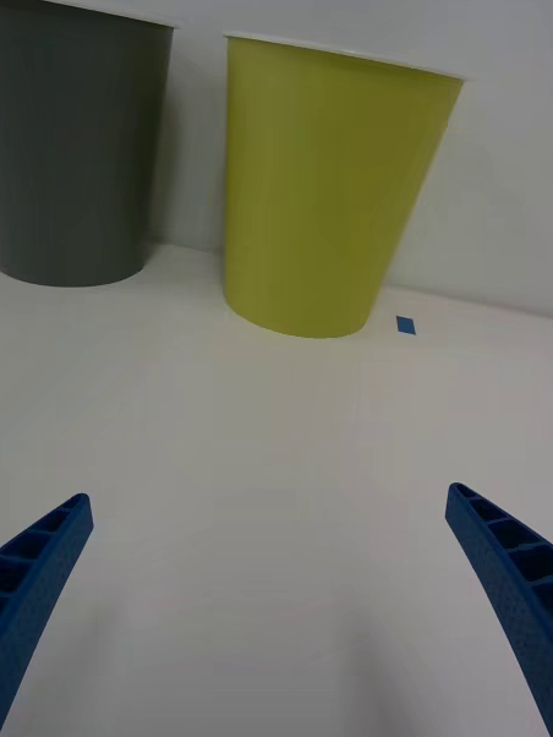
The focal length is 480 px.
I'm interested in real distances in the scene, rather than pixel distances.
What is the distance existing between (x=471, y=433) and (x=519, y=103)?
1.178ft

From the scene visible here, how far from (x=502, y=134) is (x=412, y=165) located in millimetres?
201

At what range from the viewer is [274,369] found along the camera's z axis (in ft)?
1.330

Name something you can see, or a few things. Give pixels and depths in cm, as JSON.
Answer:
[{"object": "light green bin", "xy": [327, 192], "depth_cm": 37.8}, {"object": "gray bin", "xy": [70, 156], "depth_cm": 39.4}]

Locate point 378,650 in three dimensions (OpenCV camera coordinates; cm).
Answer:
(4.7, 13.0, 22.1)

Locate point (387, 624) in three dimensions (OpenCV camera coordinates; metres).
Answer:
(0.053, 0.124, 0.232)

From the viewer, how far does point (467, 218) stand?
563 millimetres

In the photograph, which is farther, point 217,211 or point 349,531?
point 217,211

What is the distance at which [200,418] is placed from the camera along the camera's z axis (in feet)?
1.102

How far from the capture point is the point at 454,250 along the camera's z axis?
0.585 meters

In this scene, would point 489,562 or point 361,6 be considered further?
point 361,6

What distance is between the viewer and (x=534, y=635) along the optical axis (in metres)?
0.099

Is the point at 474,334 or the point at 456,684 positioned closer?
the point at 456,684

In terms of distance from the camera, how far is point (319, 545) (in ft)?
0.868

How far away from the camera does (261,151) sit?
0.378m

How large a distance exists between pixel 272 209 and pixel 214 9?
241 millimetres

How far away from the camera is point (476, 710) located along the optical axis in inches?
8.16

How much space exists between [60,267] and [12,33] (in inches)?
7.28
